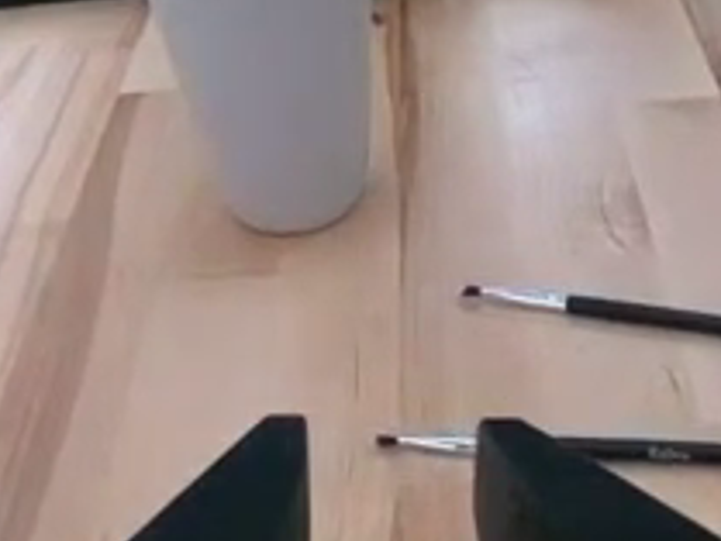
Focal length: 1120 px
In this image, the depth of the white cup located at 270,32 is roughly 36.5 centimetres.
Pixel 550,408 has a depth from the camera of 35.2 centimetres.
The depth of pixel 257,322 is 39.9 centimetres.
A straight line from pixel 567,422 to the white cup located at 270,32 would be 15.6 centimetres long.
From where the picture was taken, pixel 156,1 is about 37.7 centimetres away.
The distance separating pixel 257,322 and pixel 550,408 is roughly 11.0 centimetres.
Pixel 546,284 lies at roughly 39.9 centimetres from the camera.
